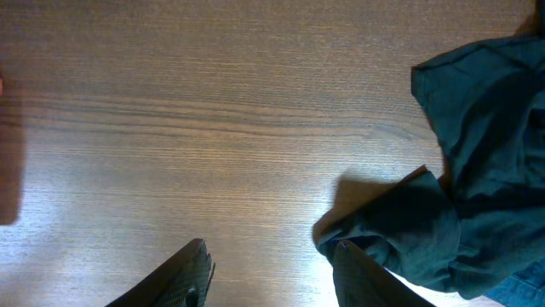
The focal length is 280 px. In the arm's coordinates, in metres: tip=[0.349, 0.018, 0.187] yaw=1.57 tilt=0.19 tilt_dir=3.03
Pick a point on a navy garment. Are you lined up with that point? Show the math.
Navy garment: at (458, 240)
Spot straight below the gripper: (267, 142)
Gap right in the picture ≈ 0.186 m
Gap up in the picture ≈ -0.087 m
Picture right, in the arm's axes = (cos(yaw), sin(yaw)) = (cos(1.57), sin(1.57)) = (0.001, 1.000)
Picture up, in the arm's axes = (-sin(yaw), cos(yaw)) = (-1.000, 0.001)
Move = gap right × picture right + gap up × picture up = 0.186 × (0.001, 1.000) + (-0.087) × (-1.000, 0.001) = (0.087, 0.186) m
Target = tip + move = (0.349, 0.018) + (0.087, 0.186) = (0.436, 0.204) m
Distance to move = √(0.087² + 0.186²) = 0.205 m
Lined up (within 0.02 m)? 0.205 ≥ 0.02, so no
